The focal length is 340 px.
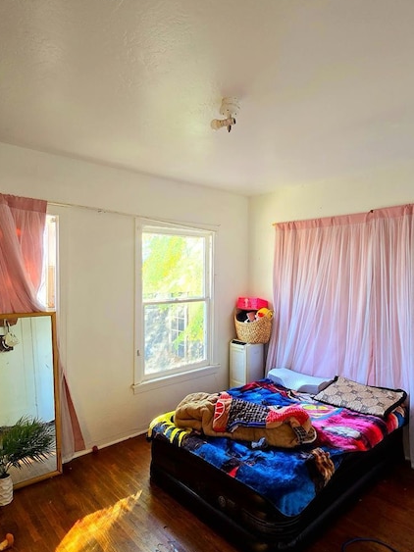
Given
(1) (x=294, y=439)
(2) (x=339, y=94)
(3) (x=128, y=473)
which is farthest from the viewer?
(3) (x=128, y=473)

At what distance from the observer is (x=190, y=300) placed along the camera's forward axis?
12.4ft

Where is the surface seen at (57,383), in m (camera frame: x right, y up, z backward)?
(-1.22, -0.88, -2.73)

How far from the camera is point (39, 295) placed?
2742 millimetres

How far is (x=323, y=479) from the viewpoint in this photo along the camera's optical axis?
1.93m

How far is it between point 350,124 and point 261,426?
209 centimetres

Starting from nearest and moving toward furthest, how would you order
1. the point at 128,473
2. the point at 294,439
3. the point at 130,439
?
the point at 294,439
the point at 128,473
the point at 130,439

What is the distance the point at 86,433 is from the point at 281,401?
175cm

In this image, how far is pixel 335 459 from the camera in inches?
82.3

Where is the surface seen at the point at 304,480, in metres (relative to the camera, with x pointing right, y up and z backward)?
(0.55, -1.16, -1.86)

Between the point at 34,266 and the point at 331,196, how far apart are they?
2.85 m

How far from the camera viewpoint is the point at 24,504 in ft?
7.53

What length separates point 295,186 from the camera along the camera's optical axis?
377 cm

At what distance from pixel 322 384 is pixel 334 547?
1400mm

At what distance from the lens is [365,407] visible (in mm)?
2655

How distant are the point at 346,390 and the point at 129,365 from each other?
2.02 meters

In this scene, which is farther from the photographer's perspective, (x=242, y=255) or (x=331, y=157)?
(x=242, y=255)

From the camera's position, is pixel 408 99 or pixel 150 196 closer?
pixel 408 99

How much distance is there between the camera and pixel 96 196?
302cm

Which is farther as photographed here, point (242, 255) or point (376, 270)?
point (242, 255)

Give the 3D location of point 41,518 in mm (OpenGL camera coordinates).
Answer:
(-1077, -1582, -2162)

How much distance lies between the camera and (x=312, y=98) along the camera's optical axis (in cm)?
187

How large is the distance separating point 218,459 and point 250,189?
2874mm
